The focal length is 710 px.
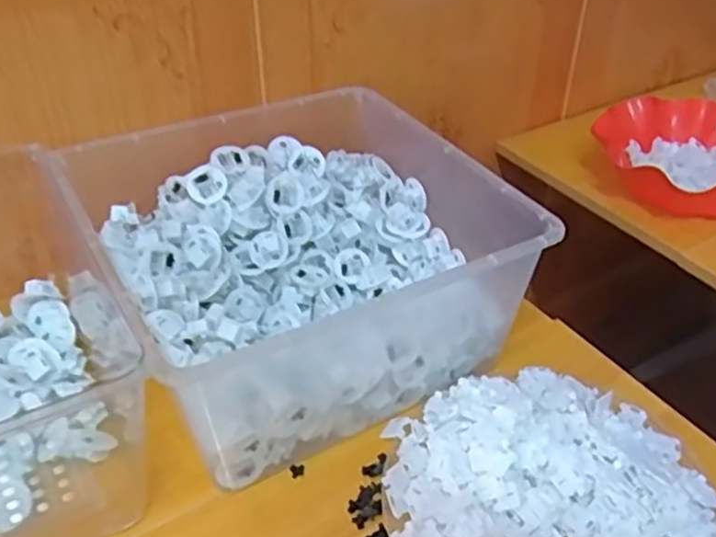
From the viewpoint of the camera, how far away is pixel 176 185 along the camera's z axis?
1.987 feet

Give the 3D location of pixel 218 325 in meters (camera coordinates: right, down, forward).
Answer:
(-0.103, 0.042, 0.538)

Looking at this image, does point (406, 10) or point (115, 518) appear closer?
point (115, 518)

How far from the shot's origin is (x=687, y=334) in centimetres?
98.8

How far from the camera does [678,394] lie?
0.986 m

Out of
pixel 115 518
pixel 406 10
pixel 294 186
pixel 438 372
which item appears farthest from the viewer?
pixel 406 10

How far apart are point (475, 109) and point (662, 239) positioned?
0.860ft

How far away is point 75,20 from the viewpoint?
547 millimetres

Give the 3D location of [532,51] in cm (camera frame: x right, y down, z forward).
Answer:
(20.3, -25.1, 81.5)

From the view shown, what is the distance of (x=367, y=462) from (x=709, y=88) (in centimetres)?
75.1

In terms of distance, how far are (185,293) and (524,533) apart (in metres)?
0.297

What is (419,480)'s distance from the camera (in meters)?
0.481

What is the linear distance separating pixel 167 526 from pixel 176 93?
34.8cm

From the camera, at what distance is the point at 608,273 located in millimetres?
1035

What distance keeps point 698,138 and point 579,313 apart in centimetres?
35.0

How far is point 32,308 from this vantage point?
599 mm

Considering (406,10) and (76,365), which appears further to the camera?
(406,10)

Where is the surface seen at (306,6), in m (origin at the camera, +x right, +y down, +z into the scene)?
(-0.045, -0.231, 0.636)

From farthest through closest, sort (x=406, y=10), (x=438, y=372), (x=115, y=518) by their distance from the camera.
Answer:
(x=406, y=10)
(x=438, y=372)
(x=115, y=518)

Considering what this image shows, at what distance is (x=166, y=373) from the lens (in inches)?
15.60

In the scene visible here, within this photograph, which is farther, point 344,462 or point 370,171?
point 370,171

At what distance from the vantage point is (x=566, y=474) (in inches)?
18.26

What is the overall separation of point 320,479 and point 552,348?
0.813ft
